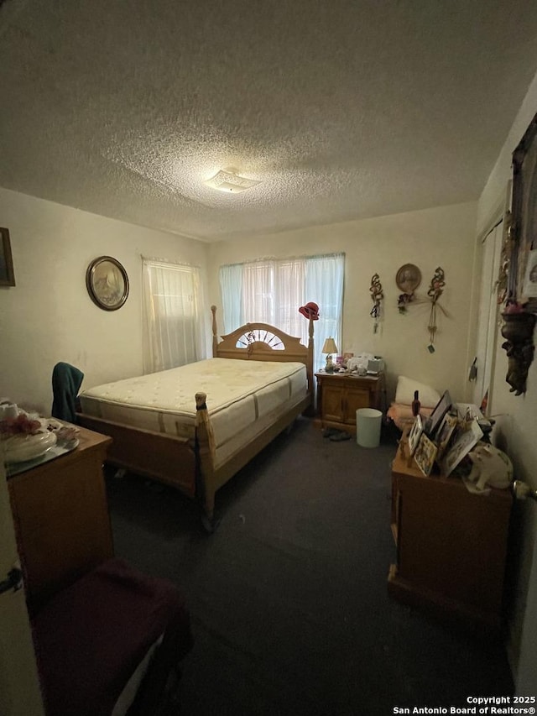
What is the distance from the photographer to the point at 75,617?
0.94m

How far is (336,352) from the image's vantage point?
3.58 m

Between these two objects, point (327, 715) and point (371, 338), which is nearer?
point (327, 715)

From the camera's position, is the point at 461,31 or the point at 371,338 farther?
the point at 371,338

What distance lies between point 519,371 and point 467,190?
2.34 metres

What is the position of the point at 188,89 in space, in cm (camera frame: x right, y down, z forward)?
(-39, -130, 138)

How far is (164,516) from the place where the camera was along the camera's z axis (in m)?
2.04

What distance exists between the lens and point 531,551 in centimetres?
106

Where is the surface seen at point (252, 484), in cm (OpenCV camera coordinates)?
(-14, 107, 241)

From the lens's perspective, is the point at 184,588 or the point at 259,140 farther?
the point at 259,140

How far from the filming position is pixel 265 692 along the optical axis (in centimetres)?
109

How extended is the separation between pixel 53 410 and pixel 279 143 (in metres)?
2.68

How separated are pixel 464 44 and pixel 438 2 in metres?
0.26

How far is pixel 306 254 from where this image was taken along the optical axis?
3.89 m

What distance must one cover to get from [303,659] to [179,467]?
3.97ft

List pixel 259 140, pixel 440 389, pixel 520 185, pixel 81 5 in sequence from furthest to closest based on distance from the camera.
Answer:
pixel 440 389, pixel 259 140, pixel 520 185, pixel 81 5

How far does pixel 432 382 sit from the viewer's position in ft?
10.9

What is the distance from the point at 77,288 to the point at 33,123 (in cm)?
168

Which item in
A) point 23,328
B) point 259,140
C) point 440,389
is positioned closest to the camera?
point 259,140

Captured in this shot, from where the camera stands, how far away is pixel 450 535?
1.29m

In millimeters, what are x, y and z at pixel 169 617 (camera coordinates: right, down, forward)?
(-333, 877, 969)

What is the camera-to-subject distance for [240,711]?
104cm

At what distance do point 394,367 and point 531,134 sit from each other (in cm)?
261
